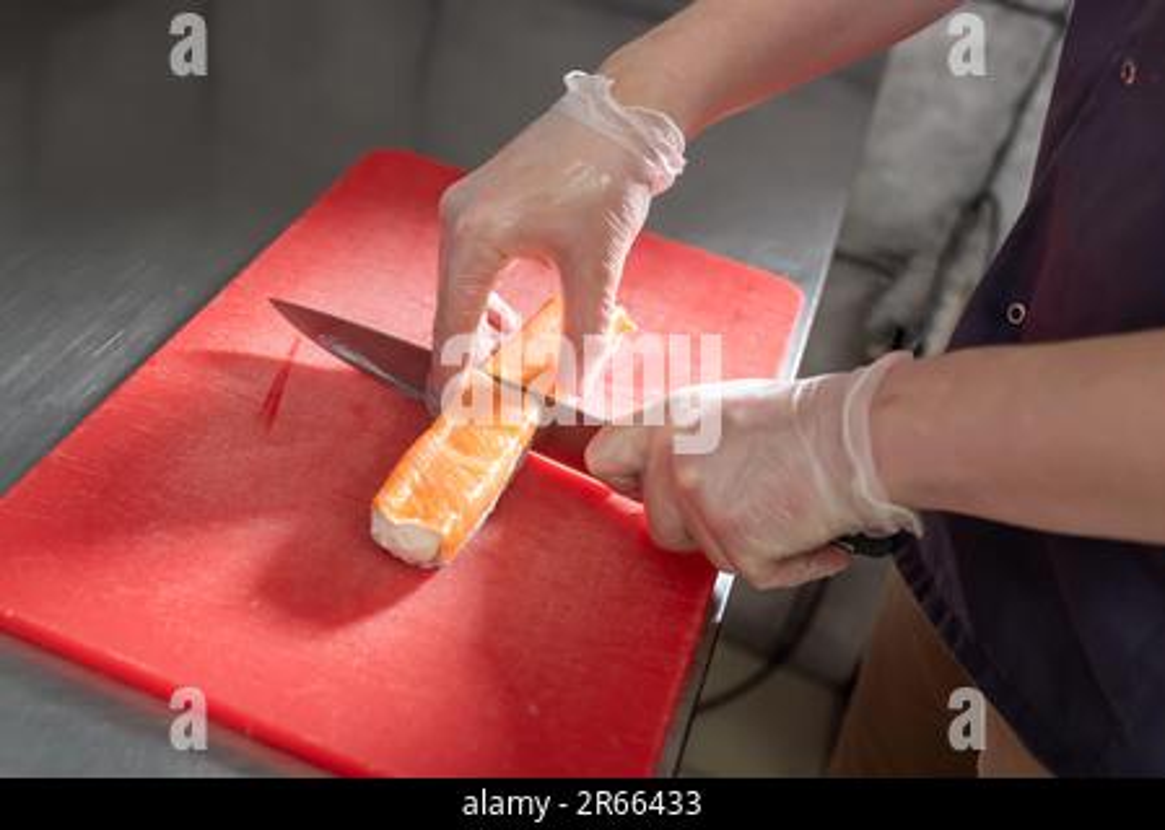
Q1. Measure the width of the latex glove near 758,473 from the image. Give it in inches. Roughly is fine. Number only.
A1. 4

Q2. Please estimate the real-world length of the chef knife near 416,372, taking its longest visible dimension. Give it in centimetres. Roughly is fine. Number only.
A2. 33

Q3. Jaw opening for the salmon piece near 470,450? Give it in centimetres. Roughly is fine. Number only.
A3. 4

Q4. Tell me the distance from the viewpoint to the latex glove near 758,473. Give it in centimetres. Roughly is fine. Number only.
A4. 89

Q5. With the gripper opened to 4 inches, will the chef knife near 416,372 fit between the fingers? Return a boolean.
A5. True

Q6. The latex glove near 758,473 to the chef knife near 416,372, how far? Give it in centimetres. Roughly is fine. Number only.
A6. 19

